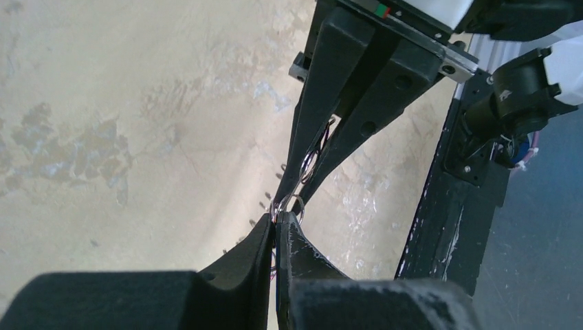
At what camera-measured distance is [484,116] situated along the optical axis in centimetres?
42.0

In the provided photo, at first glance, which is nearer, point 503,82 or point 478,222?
point 503,82

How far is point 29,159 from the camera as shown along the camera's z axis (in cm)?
36.2

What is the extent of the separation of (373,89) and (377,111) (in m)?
0.012

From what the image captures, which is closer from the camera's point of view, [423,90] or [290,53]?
[423,90]

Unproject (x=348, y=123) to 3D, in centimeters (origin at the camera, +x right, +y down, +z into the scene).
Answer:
(2.8, -2.3, 15.4)

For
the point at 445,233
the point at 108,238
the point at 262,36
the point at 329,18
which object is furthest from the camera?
the point at 262,36

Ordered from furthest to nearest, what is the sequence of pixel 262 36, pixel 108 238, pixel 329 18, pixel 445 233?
pixel 262 36, pixel 445 233, pixel 108 238, pixel 329 18

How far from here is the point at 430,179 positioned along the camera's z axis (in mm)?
445

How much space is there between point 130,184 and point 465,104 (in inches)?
20.24

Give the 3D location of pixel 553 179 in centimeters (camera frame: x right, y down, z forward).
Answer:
(42.1, 2.0, 47.9)

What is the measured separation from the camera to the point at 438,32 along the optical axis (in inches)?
4.99

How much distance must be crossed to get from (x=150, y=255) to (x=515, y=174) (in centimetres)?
54.9

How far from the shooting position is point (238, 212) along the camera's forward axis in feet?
1.279

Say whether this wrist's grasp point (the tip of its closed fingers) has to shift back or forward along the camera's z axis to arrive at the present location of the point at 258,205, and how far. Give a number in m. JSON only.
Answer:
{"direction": "forward", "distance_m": 0.248}

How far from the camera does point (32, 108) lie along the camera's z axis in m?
0.377

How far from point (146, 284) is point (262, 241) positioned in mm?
70

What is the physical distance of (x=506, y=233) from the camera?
0.442m

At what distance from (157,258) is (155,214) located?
0.178 feet

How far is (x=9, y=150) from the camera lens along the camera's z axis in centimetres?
36.1

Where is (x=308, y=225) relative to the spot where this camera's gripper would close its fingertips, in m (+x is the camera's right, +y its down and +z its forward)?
(0.025, 0.055, 0.253)

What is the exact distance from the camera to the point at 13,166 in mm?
358

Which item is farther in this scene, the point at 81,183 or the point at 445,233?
the point at 445,233

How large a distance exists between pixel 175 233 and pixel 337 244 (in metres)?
0.212

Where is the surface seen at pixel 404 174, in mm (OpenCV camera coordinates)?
(163, 10, 443)

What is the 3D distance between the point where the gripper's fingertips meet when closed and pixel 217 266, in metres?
0.068

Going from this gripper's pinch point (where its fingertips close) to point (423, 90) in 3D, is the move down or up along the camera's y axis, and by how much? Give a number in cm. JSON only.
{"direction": "up", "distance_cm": 5.8}
